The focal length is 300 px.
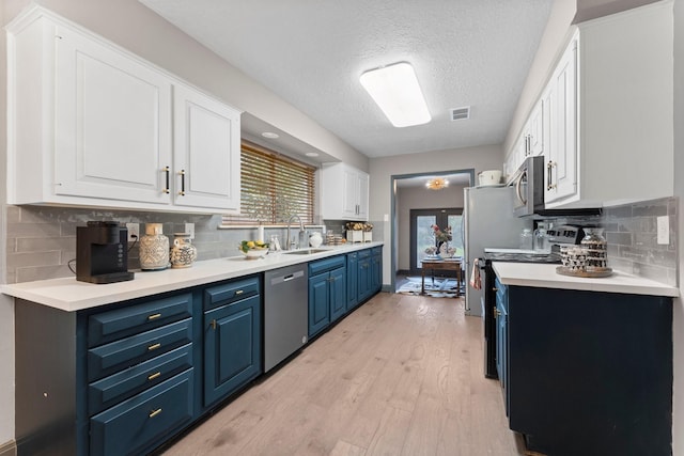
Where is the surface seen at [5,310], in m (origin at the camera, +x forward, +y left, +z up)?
(1.41, 1.59, -0.39)

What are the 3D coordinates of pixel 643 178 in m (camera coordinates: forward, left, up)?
(1.34, -1.36, 0.22)

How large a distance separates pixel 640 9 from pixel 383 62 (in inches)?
57.4

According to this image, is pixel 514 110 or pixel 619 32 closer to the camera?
pixel 619 32

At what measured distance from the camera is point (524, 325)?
58.8 inches

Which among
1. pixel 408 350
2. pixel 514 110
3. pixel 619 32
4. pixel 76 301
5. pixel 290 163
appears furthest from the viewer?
pixel 290 163

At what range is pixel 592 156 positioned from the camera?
1401mm

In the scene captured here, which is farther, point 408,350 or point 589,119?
point 408,350

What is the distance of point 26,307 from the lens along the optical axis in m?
1.38

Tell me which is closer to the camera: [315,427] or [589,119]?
[589,119]

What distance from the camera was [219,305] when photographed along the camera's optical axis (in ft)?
5.86

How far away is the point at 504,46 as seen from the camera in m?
2.14

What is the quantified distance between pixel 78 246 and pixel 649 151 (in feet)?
8.99

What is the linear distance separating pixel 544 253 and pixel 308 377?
2349 mm

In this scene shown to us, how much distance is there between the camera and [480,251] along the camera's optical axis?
3.78 m

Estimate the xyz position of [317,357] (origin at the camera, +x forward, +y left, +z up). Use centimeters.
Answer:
(260, 21, -113)

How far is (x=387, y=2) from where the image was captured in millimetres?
1740

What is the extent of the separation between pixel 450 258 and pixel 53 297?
515cm

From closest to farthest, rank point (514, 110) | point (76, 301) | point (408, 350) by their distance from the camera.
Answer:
point (76, 301)
point (408, 350)
point (514, 110)

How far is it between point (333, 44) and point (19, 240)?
2136 mm

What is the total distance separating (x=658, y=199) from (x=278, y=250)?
9.78 feet

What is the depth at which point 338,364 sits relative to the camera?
2469 millimetres

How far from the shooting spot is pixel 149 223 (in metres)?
2.00
